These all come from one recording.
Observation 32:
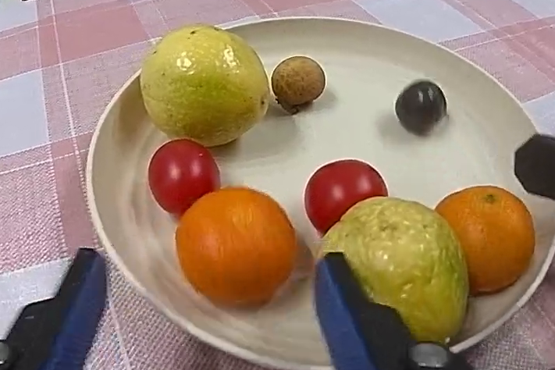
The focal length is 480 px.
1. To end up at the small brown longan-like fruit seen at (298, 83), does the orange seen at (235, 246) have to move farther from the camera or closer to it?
farther
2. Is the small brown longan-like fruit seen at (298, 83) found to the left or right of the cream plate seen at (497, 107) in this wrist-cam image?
left
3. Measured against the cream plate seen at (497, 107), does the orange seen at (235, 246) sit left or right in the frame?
left
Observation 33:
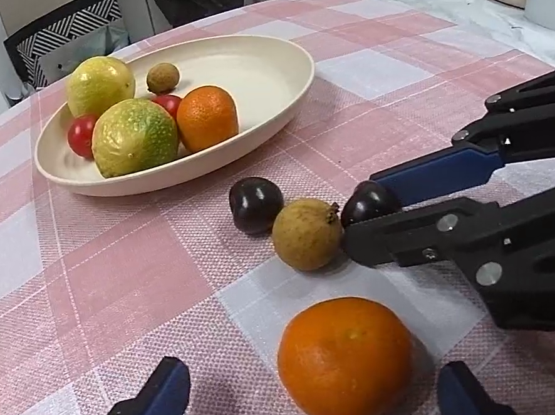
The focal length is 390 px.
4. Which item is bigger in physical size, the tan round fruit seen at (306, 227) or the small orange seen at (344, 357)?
small orange
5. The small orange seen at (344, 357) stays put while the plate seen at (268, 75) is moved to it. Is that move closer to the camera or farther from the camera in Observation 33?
closer
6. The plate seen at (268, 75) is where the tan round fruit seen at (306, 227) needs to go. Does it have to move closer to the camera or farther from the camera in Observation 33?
farther
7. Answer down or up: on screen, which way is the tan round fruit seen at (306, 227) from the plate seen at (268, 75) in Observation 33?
down
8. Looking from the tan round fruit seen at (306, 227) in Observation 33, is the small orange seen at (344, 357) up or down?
down
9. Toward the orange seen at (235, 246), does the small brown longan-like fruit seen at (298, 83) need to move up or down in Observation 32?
down
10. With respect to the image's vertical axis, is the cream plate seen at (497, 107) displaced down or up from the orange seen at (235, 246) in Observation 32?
up
